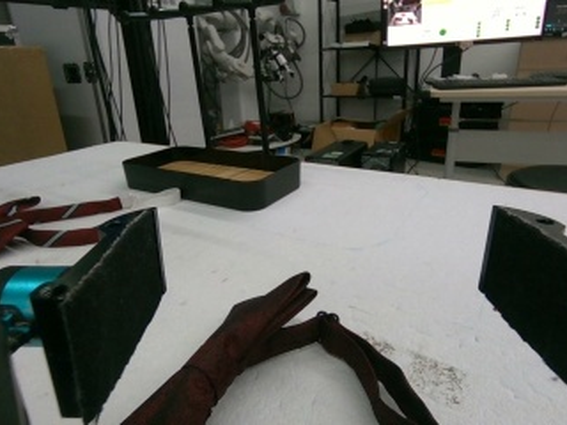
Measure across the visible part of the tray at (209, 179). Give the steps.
Real span ≈ 20.2 cm
Opposite edges: (124, 170), (299, 185)
Apparent span = √((299 − 124)² + (185 − 170)²) = 176 px
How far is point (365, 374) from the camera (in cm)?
16.5
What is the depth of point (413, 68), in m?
2.967
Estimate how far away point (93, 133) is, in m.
2.276
